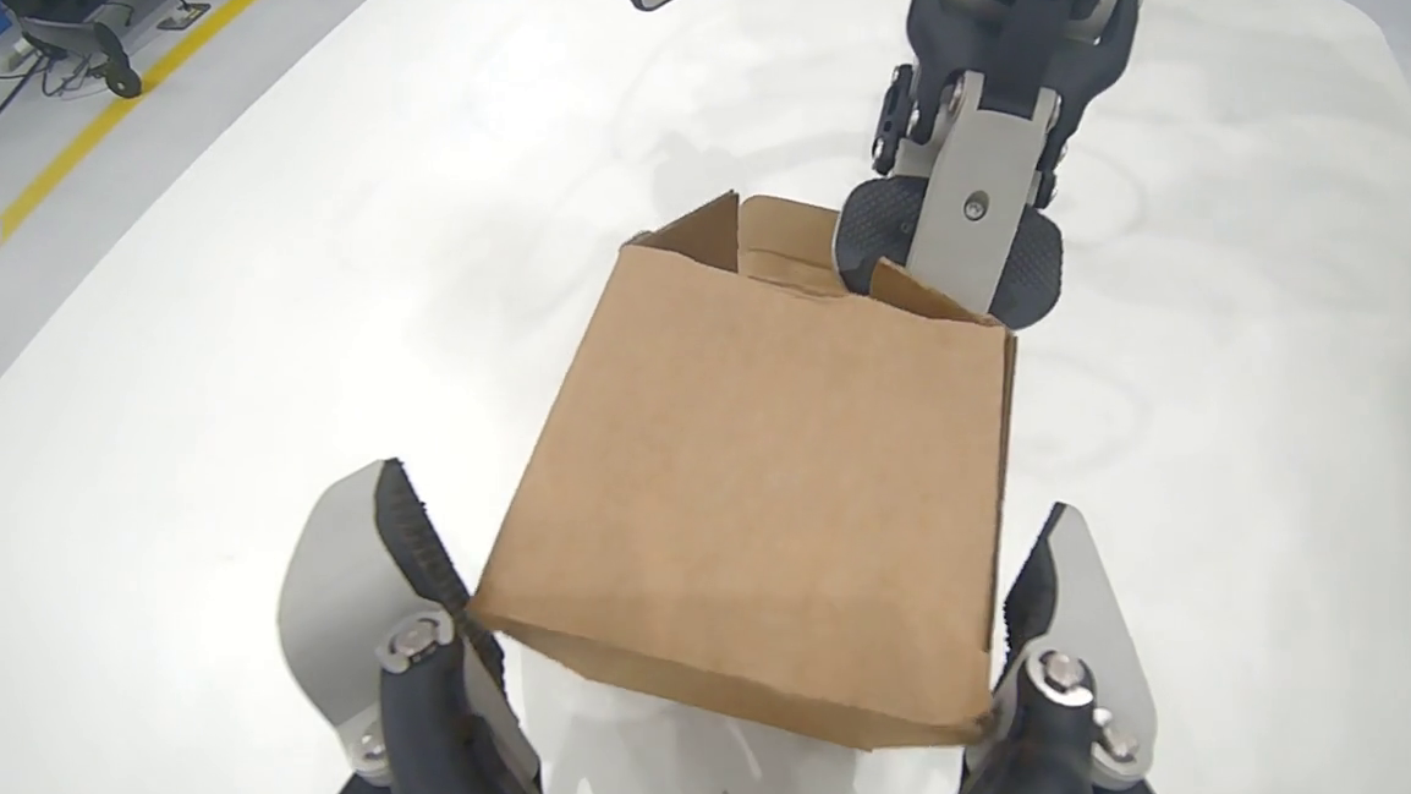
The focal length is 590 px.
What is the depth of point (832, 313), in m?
0.12
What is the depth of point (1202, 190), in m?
0.26
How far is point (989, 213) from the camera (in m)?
0.13
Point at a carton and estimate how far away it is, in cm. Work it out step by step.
Position in the image: (761, 474)
Edges: (553, 403), (1000, 521)
Size in pixels = √((1000 - 553)² + (521 - 403)²) = 462 px
Actual size ≈ 8.3 cm
Depth = focal length × actual size / size in pixels = 590 × 8.3 / 462 = 10.6 cm
